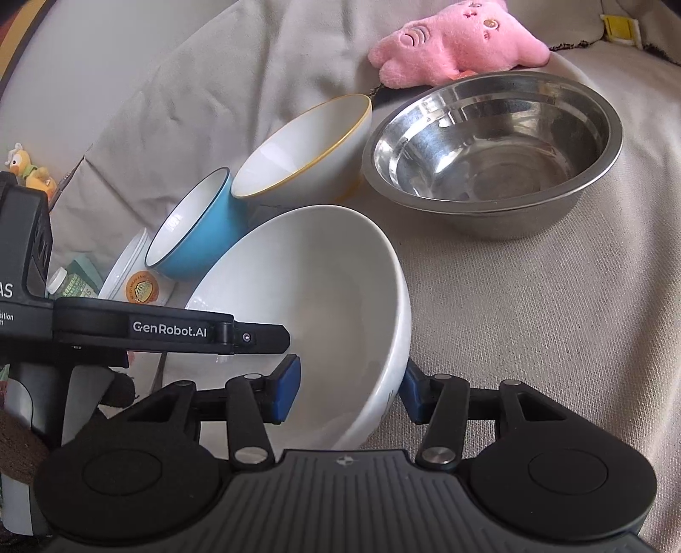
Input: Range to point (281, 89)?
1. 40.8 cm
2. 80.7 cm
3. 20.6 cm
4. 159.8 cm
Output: 1
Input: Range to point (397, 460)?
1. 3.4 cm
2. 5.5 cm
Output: 2
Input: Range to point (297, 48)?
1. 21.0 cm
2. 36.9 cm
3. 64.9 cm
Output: 2
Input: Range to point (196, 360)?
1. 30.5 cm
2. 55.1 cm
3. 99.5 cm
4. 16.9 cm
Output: 4
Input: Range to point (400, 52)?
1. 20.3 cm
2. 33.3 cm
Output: 2
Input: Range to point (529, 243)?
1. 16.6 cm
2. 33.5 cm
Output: 1
